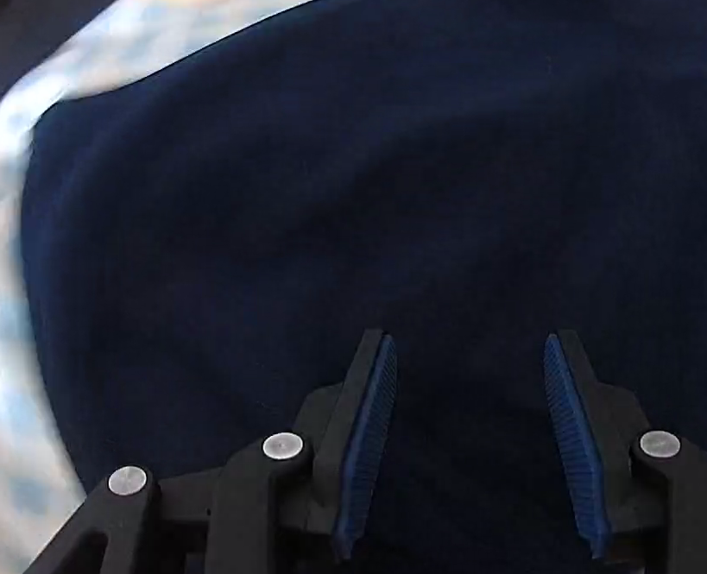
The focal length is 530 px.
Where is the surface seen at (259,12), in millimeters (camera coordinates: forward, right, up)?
(229, -50, 127)

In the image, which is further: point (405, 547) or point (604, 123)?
point (604, 123)

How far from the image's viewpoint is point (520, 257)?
0.147m

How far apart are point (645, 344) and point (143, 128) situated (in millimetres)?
181

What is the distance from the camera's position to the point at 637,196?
148mm

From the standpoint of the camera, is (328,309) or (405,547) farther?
(328,309)

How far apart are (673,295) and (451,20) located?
0.138 metres

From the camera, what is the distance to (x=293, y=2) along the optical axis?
0.231 m

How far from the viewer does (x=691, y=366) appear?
128 millimetres

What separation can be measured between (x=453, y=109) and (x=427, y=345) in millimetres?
79

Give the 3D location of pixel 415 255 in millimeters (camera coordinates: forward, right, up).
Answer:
(151, 18, 9)

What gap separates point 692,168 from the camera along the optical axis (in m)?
0.149

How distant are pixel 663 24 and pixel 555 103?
3.18 inches

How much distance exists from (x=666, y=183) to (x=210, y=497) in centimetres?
15.6

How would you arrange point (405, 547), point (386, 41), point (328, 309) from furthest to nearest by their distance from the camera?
point (386, 41), point (328, 309), point (405, 547)

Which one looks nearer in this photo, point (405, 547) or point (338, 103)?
point (405, 547)

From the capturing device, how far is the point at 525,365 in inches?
5.37

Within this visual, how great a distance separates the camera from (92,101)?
7.97 inches

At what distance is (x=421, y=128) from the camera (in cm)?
16.3

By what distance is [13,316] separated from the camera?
6.34 inches

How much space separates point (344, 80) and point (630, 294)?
122mm

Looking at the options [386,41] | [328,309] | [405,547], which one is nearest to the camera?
[405,547]

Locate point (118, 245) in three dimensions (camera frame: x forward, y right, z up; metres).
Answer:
(0.164, -0.078, 0.011)
